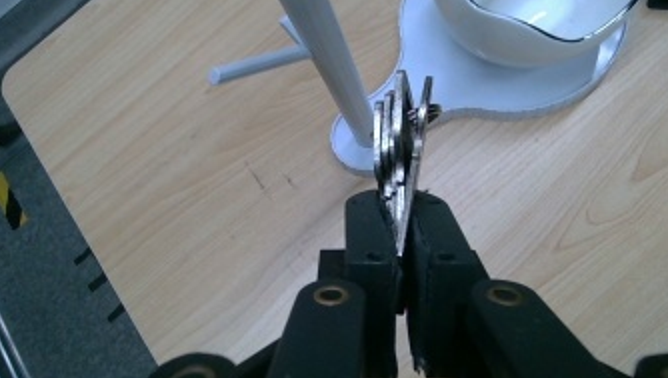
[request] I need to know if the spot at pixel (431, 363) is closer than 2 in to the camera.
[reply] no
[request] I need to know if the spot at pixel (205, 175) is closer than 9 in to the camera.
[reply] no
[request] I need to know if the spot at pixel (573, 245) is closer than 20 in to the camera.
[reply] yes
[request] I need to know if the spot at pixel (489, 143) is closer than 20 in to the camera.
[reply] yes
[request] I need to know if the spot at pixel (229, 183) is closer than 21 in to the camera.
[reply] yes
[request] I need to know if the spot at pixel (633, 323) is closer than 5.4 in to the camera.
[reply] no
